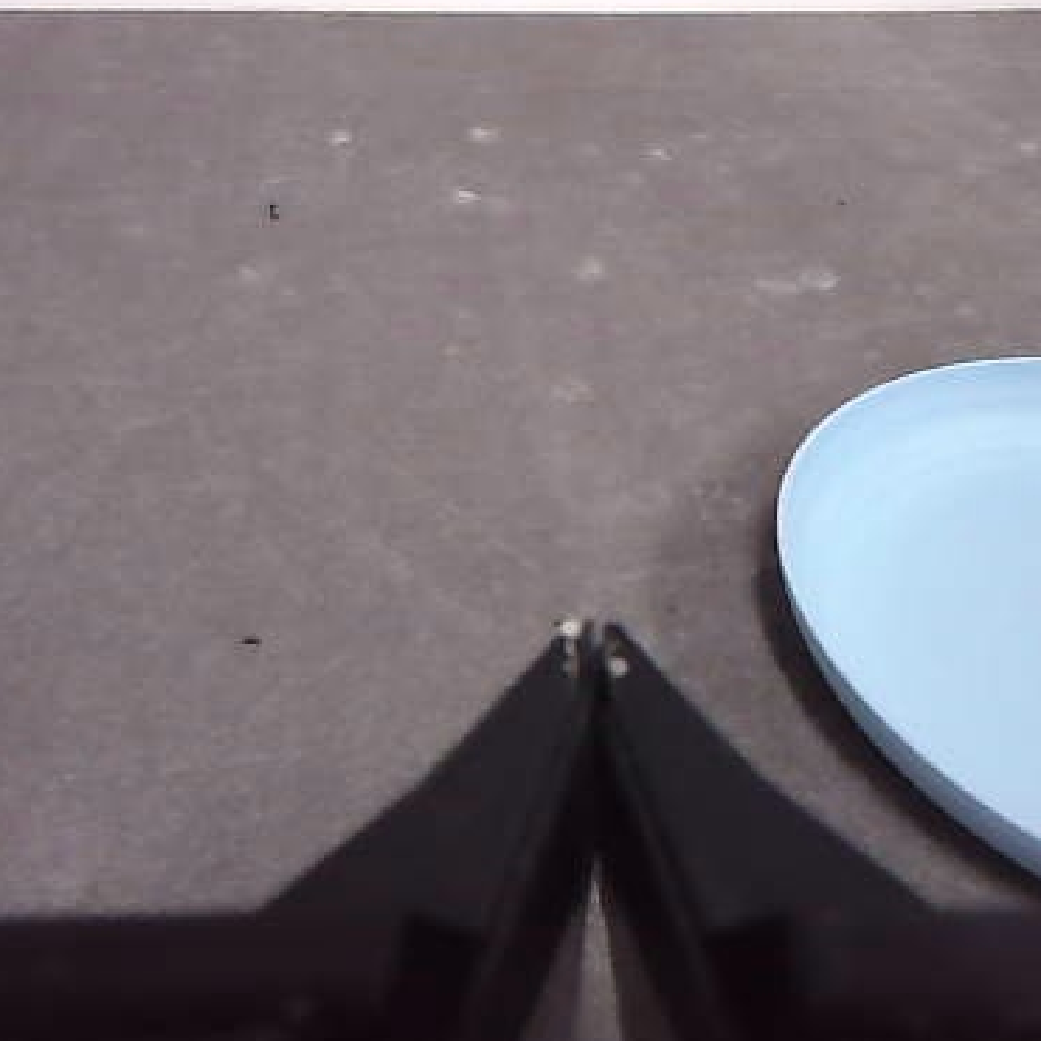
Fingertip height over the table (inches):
4.8
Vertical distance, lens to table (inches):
8.4
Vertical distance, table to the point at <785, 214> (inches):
0.0
